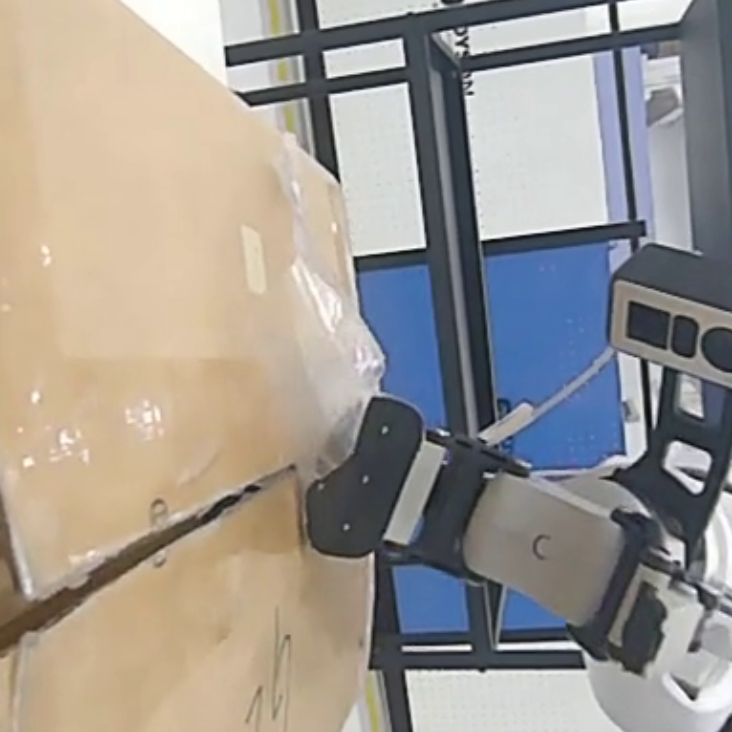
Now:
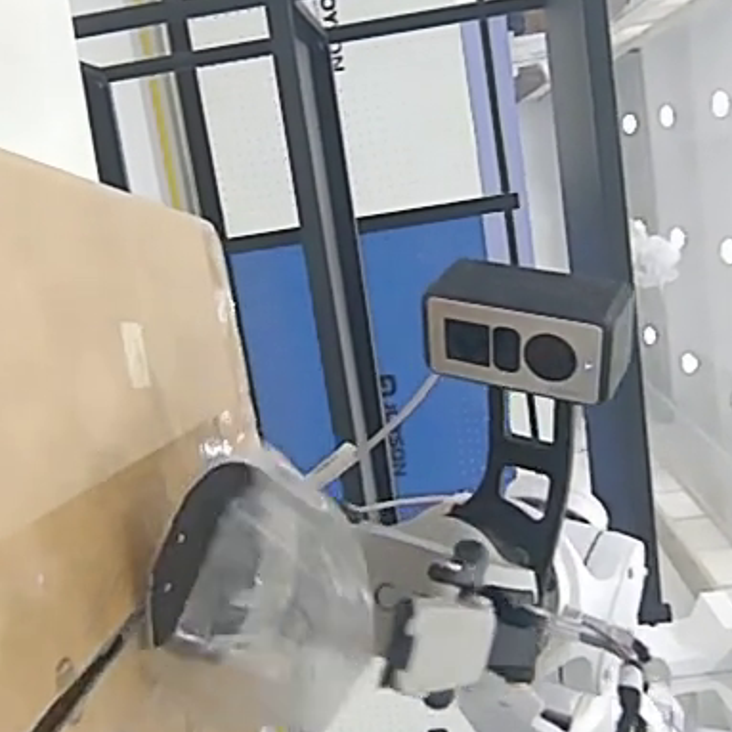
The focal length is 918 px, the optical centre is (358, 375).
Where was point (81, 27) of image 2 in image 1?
[229, 57]
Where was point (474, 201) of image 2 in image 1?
[600, 228]
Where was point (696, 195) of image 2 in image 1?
out of view
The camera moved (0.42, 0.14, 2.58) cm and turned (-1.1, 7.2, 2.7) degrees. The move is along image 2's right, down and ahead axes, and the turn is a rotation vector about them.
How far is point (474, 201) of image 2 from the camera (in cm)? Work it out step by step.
In image 1: (600, 228)
Lens distortion: small
Without the rotation = (600, 228) rotated by (1.1, -7.2, -2.7) degrees = (473, 205)
Shift in y = 205 - 201 = 4 px, too small to triangulate
Depth by eye ≈ 314.5 cm
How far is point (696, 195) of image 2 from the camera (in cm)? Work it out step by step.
In image 1: out of view, so can't triangulate
Depth by eye ≈ 607.1 cm
